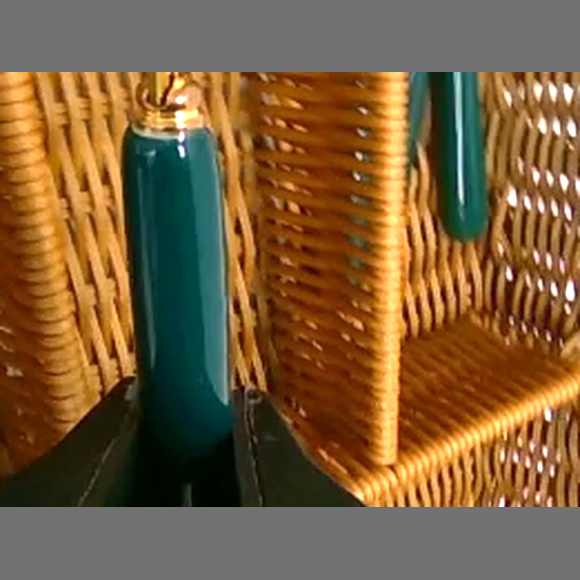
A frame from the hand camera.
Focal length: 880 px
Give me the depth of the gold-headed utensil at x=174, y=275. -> 0.108 m
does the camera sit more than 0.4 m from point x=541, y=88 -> No
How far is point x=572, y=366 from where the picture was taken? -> 0.280 m
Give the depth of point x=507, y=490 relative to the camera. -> 0.342 m
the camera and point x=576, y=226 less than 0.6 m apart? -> Yes
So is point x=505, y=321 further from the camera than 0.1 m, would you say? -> Yes
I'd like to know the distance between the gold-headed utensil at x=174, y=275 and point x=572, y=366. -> 0.202 m
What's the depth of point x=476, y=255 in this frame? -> 0.310 m
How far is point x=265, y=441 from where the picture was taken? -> 0.113 m
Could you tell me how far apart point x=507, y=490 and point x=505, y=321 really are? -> 0.075 m
